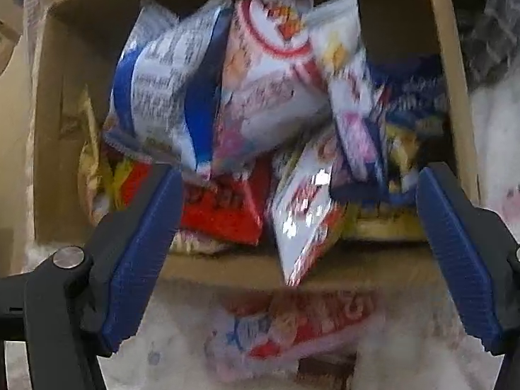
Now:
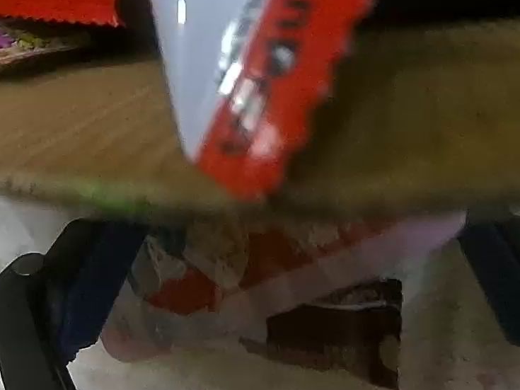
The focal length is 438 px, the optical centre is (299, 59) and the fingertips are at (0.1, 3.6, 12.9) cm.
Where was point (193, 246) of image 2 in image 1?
[273, 331]
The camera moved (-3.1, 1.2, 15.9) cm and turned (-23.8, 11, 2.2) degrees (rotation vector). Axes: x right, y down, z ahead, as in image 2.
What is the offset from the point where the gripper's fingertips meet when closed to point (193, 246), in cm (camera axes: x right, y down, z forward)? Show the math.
Match in image 1: (273, 331)
Lens distortion: too large to triangulate
Depth ≈ 10.3 cm
Right of the camera ≈ -2.7 cm
Down from the camera ≈ 4.8 cm
From the fingertips = (right, down, depth) − fingertips = (-2.7, 4.8, 10.3) − (0.1, 3.6, 12.9) = (-2.8, 1.2, -2.6) cm
Would the fingertips close on that exact spot? maybe
